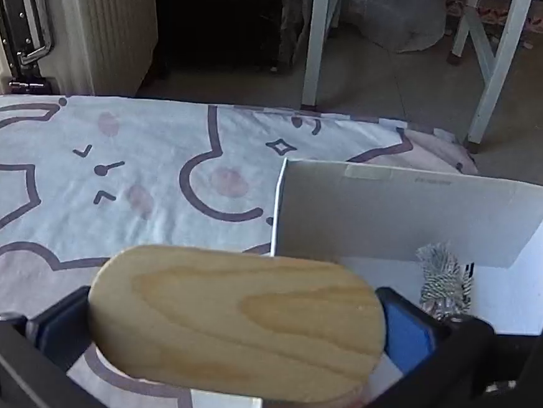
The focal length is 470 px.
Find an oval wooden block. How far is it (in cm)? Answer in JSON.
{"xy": [236, 325], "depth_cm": 11.5}
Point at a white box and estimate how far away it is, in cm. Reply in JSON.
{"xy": [390, 200], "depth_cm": 37.8}
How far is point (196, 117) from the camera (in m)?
0.575
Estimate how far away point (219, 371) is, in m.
0.114
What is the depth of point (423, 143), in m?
0.552
